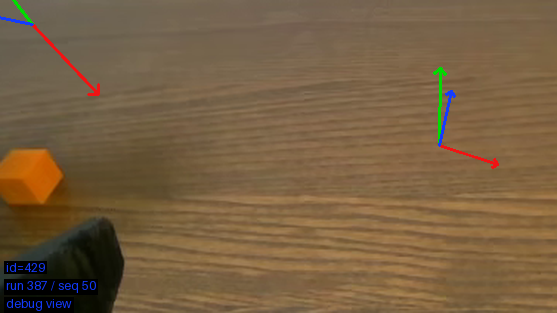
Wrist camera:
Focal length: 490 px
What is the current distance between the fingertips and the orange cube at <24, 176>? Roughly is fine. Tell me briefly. Distance is 296 mm.
